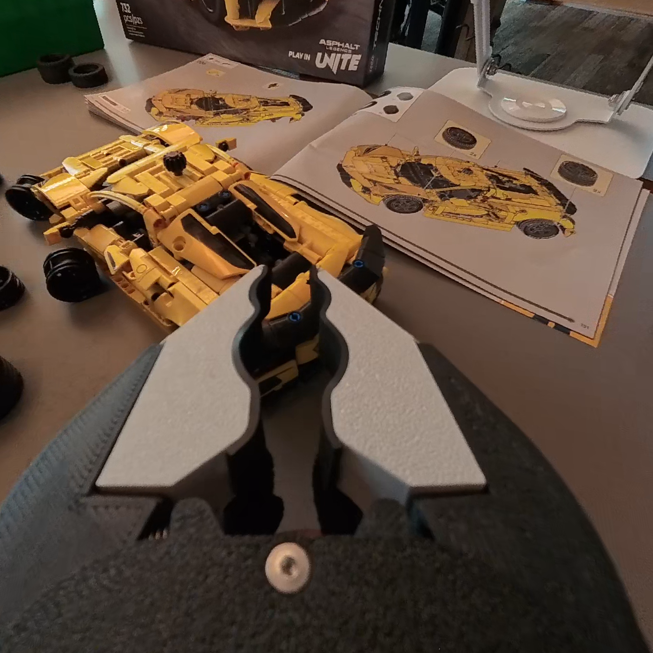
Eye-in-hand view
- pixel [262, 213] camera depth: 8.3 inches
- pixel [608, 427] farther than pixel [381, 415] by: 5.2 inches
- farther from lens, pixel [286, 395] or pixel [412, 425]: pixel [286, 395]
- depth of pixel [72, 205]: 9.1 inches
